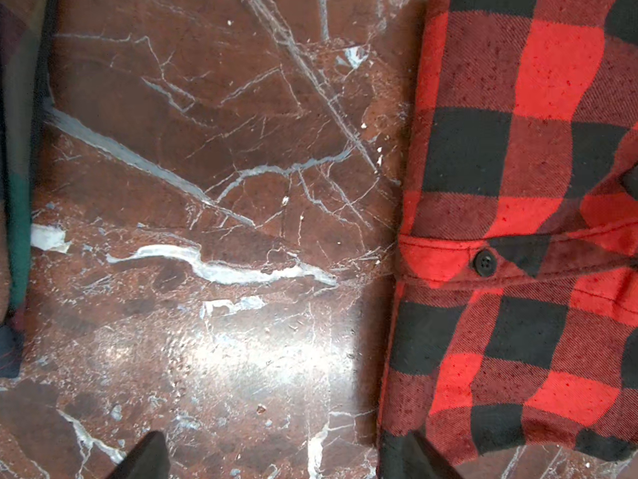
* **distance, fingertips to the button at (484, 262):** 147 mm.
